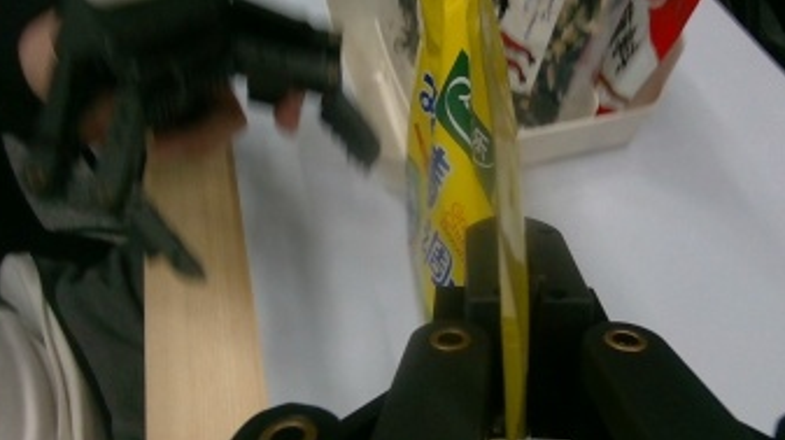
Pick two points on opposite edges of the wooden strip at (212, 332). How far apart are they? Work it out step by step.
Real size ≈ 7.1 cm
Endpoints: (148, 333), (257, 332)
Apparent size = √((257 - 148)² + (333 - 332)²) = 109 px
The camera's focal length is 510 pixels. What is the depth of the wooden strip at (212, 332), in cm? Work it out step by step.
Distance from the camera = focal length × real size / apparent size = 510 × 7.1 / 109 = 33.2 cm
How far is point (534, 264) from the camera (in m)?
0.09
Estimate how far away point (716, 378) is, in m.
0.32
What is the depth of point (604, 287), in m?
0.34
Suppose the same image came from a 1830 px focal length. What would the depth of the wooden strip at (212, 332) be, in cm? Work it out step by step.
Distance from the camera = focal length × real size / apparent size = 1830 × 7.1 / 109 = 119.2 cm
